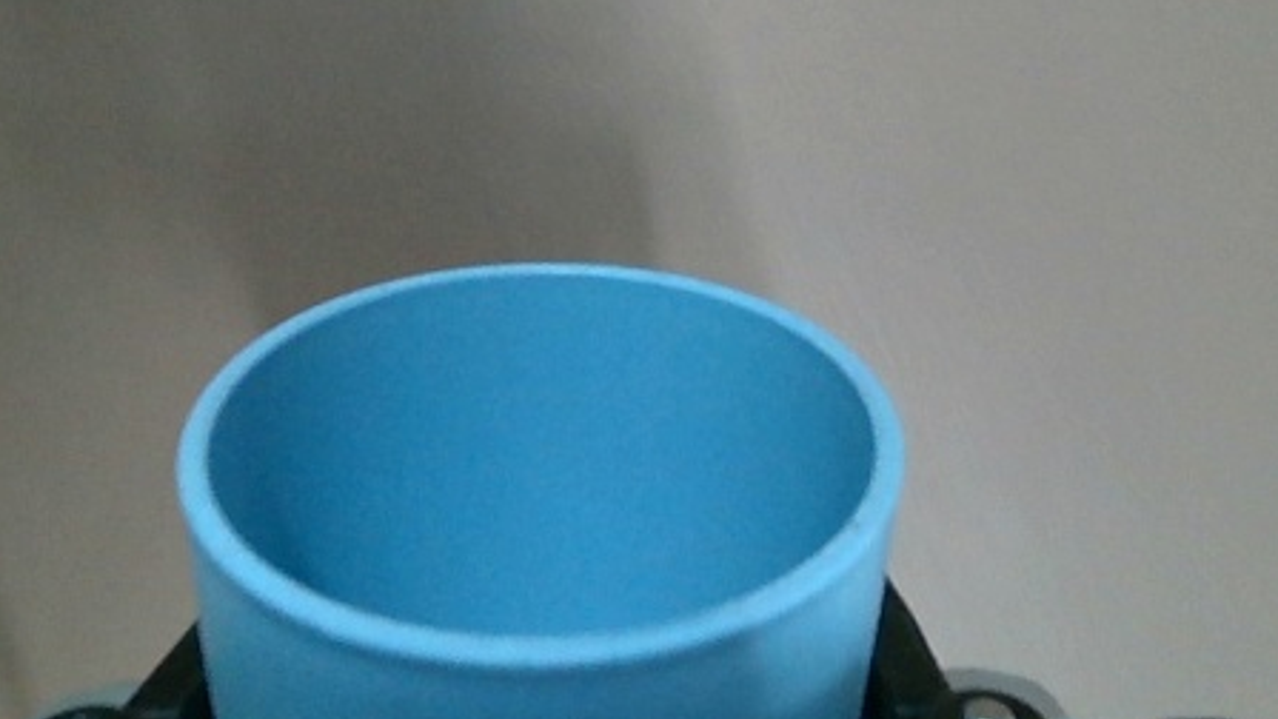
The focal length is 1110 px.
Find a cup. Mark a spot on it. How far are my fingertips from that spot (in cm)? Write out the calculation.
Where the fingertips would meet: pixel (564, 620), depth ~ 16.4 cm
Cup: pixel (537, 529), depth ~ 15.7 cm
Ahead = object depth - fingertip depth = 15.7 - 16.4 = -0.7 cm
Right of the fingertips ~ -0.3 cm
Down from the fingertips ~ -1.6 cm
Total distance = sqrt(ahead**2 + right**2 + down**2) = sqrt((-0.7)**2 + (-0.3)**2 + (-1.6)**2) = 1.8 cm
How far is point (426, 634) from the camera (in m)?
0.09
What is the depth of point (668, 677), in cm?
9.3
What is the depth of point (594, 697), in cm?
9.1
